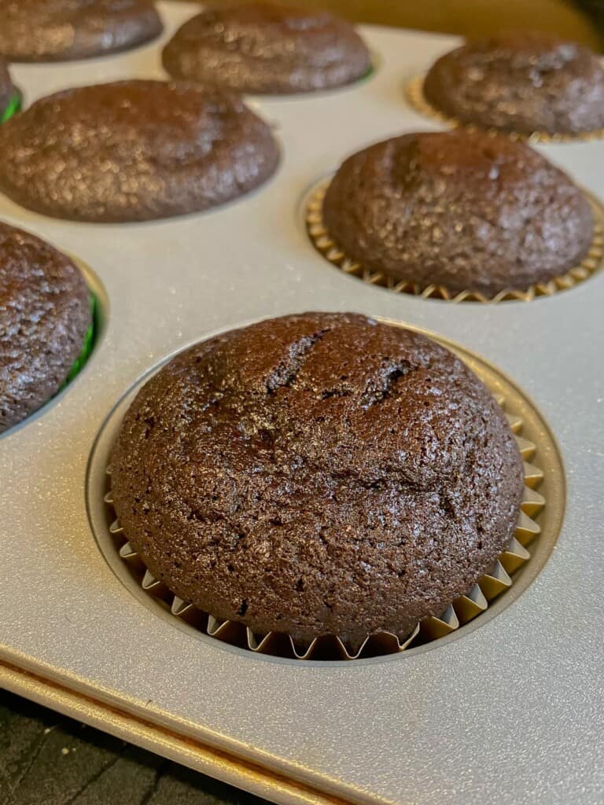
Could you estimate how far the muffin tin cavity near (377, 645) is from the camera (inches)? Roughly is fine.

about 7 inches

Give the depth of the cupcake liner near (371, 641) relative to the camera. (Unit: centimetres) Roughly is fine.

about 17 centimetres

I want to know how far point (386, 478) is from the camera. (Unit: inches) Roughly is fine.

about 6 inches

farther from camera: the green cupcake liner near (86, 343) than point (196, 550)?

yes

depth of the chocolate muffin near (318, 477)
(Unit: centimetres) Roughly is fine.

about 16 centimetres

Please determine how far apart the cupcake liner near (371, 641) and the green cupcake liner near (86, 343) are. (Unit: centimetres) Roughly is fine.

about 8 centimetres

